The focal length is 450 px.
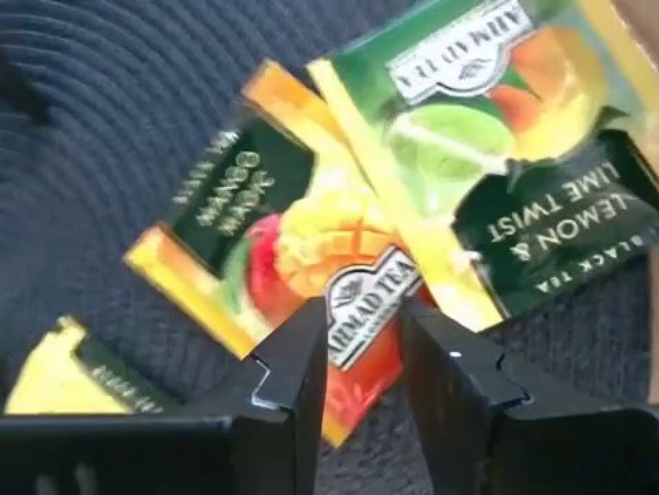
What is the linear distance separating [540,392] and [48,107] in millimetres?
150

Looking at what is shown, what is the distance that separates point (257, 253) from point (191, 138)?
3.9cm

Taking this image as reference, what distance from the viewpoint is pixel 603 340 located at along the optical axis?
3.99 inches

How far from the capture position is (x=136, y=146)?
0.13 metres

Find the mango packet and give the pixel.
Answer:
[283, 261]

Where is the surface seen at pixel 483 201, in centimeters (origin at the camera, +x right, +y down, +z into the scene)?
(3.5, -1.0, 10.1)

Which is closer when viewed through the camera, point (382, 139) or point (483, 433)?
point (483, 433)

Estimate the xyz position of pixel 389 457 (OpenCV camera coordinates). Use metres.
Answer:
(0.015, 0.053, 0.112)

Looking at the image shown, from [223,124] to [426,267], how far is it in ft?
0.22

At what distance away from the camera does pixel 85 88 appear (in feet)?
0.43

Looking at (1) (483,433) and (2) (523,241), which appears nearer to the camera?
(1) (483,433)

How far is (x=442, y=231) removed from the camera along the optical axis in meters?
0.10

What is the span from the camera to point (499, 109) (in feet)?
0.33

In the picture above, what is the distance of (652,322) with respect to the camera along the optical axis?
0.331 feet

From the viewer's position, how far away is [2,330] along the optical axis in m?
0.14

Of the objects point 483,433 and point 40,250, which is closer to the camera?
point 483,433

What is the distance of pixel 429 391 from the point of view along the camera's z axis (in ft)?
0.28
